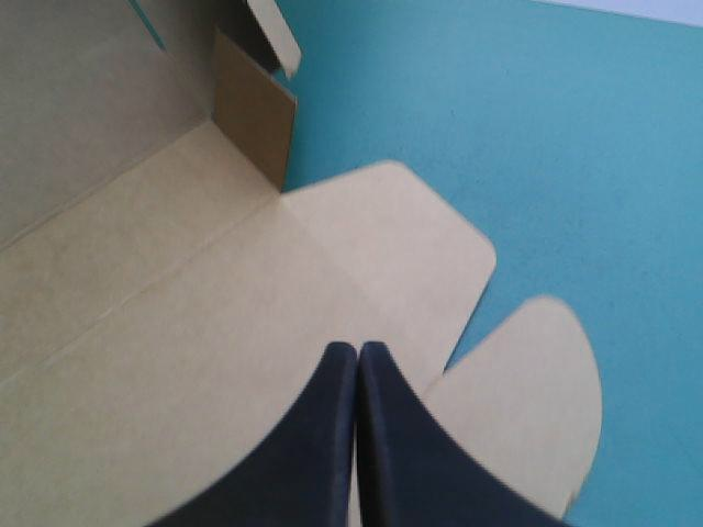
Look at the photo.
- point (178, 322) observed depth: 37.9cm
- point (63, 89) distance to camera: 42.6cm
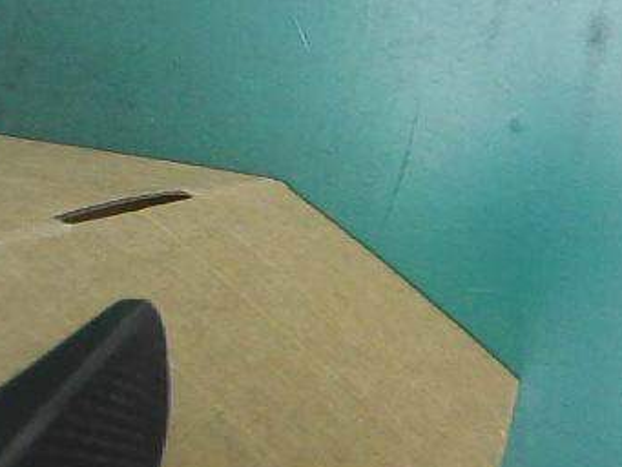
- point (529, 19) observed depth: 26.9cm
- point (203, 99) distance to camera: 30.1cm
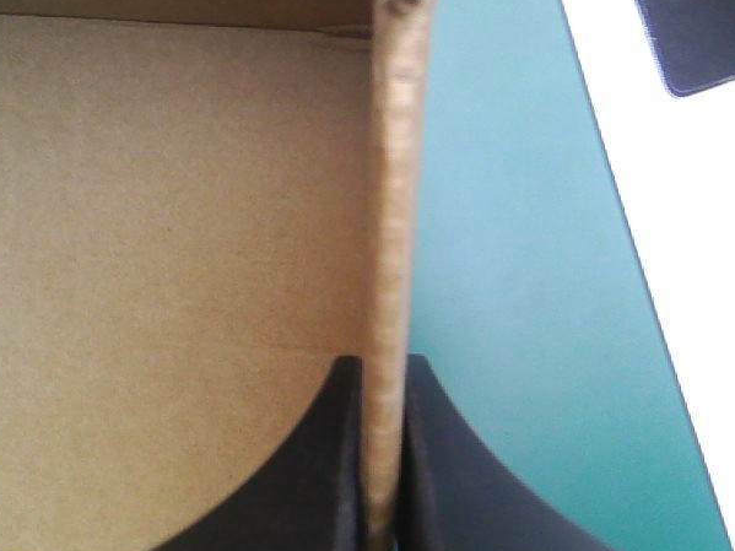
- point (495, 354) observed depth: 27.1cm
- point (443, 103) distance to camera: 27.2cm
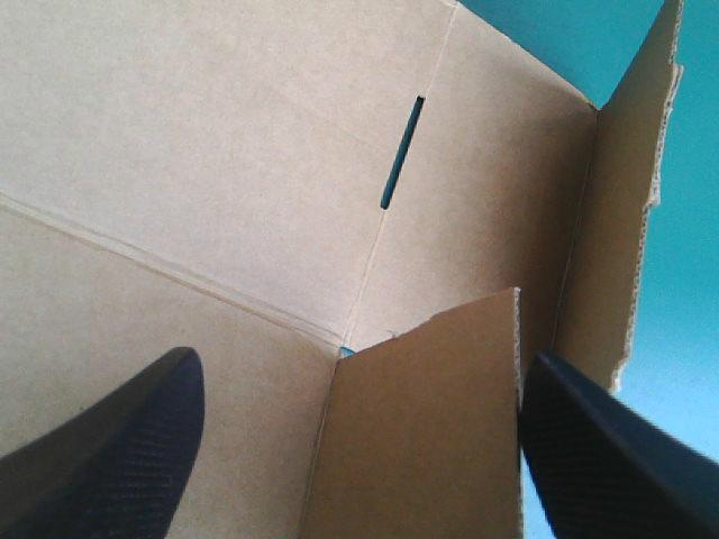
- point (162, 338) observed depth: 18.3cm
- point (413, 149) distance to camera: 25.0cm
